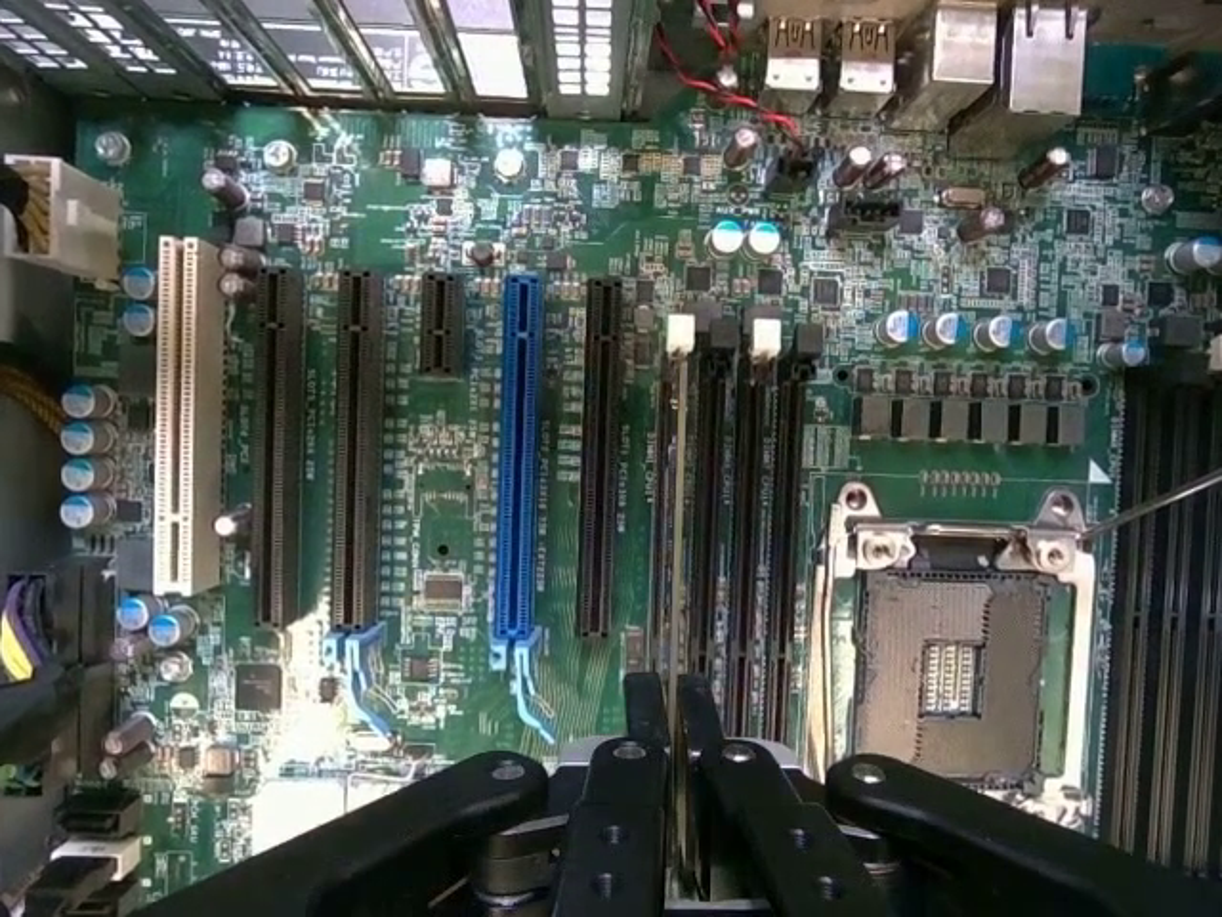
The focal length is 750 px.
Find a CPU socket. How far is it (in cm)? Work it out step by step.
Location: (951, 669)
Endpoints: (809, 647), (1092, 656)
Apparent size = √((1092 − 809)² + (656 − 647)²) = 283 px
True size ≈ 7.8 cm
Distance from the camera = focal length × true size ÷ apparent size = 750 × 7.8 ÷ 283 = 20.7 cm
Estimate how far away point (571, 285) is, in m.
0.194
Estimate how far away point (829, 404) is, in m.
0.197
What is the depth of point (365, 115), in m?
0.191
